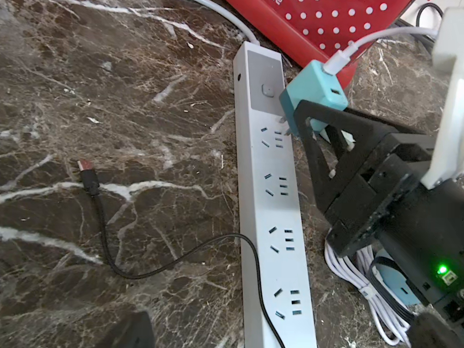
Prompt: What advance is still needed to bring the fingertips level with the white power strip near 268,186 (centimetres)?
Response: Approx. 15.3 centimetres.

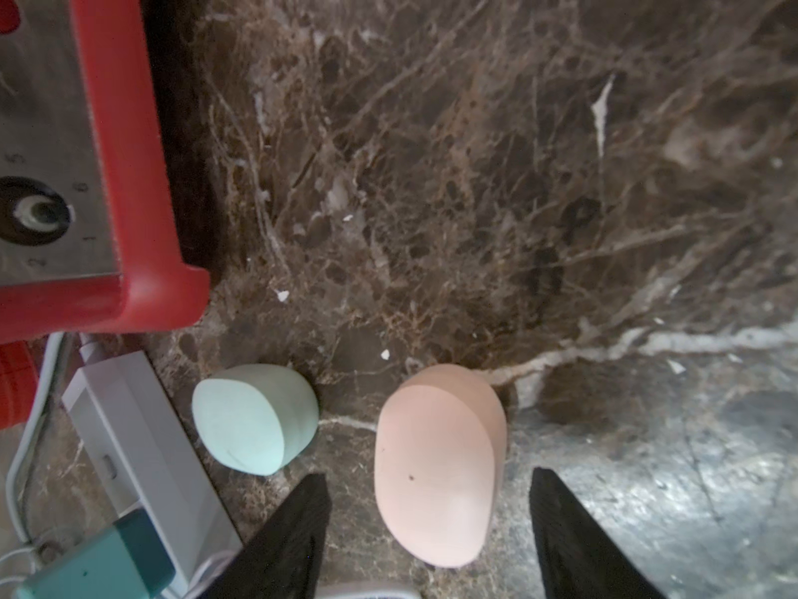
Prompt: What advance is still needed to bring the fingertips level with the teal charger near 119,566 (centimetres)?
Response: Approx. 2.7 centimetres.

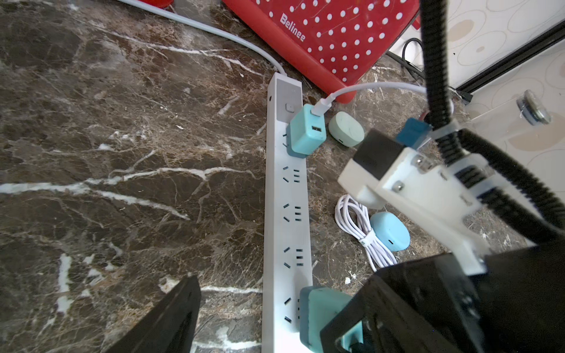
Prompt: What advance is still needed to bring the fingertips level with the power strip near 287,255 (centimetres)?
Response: Approx. 8.0 centimetres.

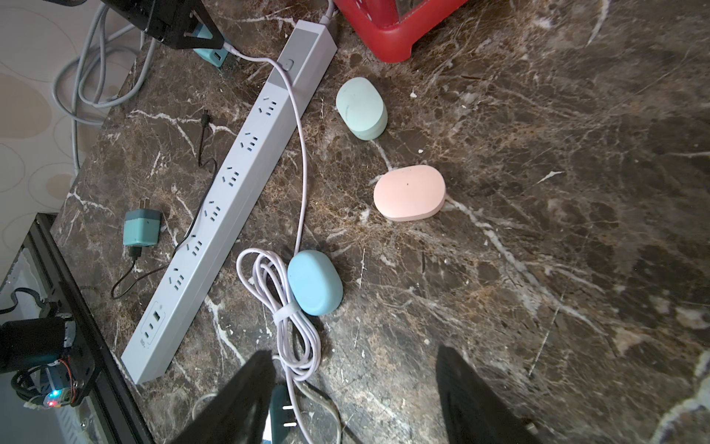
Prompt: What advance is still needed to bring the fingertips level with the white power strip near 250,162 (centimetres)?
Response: Approx. 20.8 centimetres.

